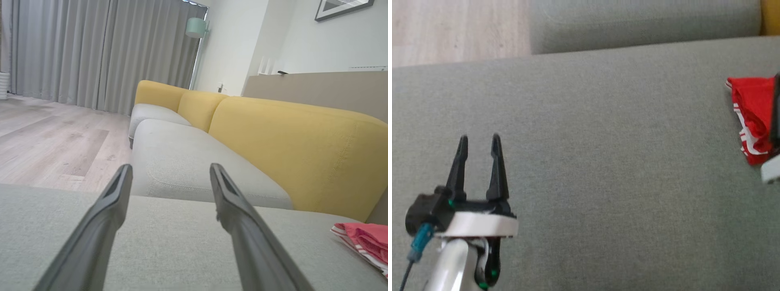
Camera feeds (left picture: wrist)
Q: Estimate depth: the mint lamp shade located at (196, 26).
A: 115 in.
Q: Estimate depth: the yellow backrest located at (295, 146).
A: 34 in.
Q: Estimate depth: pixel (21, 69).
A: 110 in.
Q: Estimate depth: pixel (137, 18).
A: 123 in.
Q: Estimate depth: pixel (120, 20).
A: 120 in.
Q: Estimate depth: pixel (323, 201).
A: 29 in.
